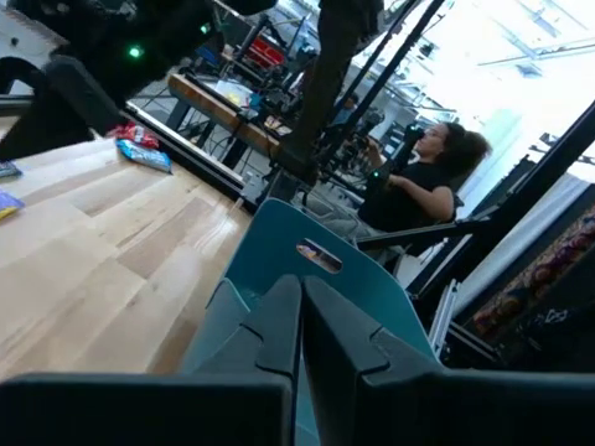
Operator: How far away does the surface at (570,195) sit from the point where this was shot? Answer in cm. Digits only.
Robot: 351.2
Operator: Which one's nearer, the surface at (136,112) or the surface at (48,357)?
Robot: surface at (48,357)
Operator: In terms of depth, which comes first from the camera: the surface at (253,264) or the surface at (171,61)?
Robot: surface at (171,61)
Operator: Distance of the surface at (567,67) from the lens? Answer in cm. Digits only.
Robot: 452.9
Operator: Report the depth value at the surface at (341,221). Answer in cm. Digits only.
Robot: 229.8
